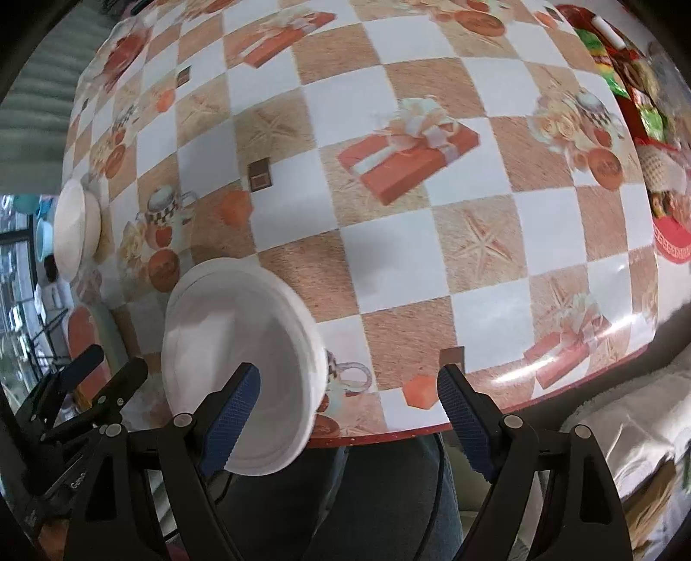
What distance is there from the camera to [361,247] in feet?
0.604

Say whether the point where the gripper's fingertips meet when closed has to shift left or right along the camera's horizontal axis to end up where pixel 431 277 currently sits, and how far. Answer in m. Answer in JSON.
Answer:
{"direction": "right", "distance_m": 0.057}

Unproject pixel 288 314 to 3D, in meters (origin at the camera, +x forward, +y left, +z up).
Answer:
(0.144, 0.033, -0.011)

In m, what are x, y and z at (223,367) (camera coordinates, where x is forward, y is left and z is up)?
(0.184, 0.096, -0.057)

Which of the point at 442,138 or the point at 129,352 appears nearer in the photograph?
the point at 442,138

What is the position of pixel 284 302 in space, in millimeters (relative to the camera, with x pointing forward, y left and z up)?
(145, 35, -5)

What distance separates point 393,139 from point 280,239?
111 mm

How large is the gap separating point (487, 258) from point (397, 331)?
0.281 ft

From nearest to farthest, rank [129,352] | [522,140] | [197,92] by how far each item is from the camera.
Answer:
[522,140] < [197,92] < [129,352]

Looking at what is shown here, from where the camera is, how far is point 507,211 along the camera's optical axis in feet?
0.532

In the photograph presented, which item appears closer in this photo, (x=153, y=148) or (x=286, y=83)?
(x=286, y=83)

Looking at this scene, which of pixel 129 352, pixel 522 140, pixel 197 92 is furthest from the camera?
pixel 129 352

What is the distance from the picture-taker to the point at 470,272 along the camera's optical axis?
0.176 meters

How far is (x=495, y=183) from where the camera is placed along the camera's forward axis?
0.524 feet

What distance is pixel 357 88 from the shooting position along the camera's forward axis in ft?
0.518

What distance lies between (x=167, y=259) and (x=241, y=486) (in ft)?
0.986

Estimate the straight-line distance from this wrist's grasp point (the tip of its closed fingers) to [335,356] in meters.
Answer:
0.074

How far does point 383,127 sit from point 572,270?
18.7 centimetres

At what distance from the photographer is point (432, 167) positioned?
16.5cm

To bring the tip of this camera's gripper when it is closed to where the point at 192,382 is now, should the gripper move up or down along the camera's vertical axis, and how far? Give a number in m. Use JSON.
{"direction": "down", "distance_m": 0.033}

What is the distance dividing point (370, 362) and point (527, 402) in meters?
0.149

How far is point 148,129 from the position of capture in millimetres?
186

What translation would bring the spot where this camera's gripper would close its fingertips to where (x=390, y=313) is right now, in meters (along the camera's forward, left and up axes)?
(0.061, -0.029, 0.022)

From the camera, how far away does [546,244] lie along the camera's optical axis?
0.161 metres

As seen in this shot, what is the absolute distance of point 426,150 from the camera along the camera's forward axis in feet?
0.535

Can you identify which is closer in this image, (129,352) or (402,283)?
(402,283)

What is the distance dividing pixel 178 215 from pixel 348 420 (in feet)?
0.778
